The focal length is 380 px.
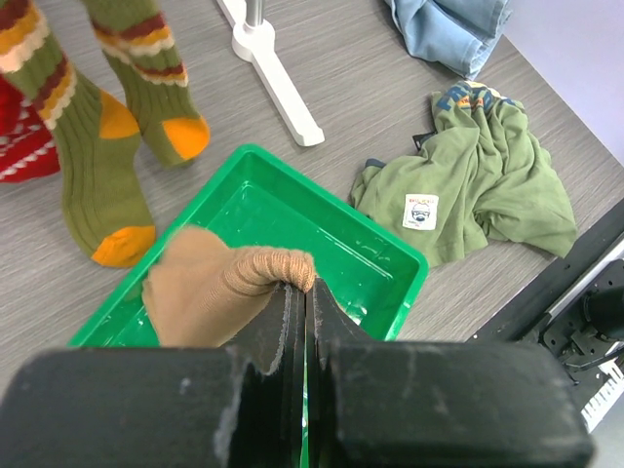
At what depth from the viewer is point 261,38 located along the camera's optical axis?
0.512 meters

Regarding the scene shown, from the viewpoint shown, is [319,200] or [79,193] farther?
[319,200]

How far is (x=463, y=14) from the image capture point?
24.20 inches

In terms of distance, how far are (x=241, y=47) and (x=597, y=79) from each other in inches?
22.76

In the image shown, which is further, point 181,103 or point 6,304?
point 6,304

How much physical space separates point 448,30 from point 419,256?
383mm

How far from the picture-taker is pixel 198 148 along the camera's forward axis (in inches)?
14.96

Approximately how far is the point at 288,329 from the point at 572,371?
51.6 centimetres

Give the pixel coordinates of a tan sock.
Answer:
(214, 288)

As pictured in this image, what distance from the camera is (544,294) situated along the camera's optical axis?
0.517 m

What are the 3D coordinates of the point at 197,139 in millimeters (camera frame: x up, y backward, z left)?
(94, -373, 113)

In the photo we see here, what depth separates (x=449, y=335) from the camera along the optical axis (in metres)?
0.459

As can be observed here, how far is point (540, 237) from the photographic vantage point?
1.664 ft

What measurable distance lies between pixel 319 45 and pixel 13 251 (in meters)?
0.474

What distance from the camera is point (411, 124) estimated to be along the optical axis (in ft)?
1.831

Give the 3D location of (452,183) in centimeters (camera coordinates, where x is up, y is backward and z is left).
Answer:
(6.3, -45.8, -16.8)

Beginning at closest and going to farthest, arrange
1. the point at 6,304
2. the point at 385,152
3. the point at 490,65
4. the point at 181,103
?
the point at 181,103 < the point at 6,304 < the point at 385,152 < the point at 490,65

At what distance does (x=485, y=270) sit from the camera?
0.501 metres
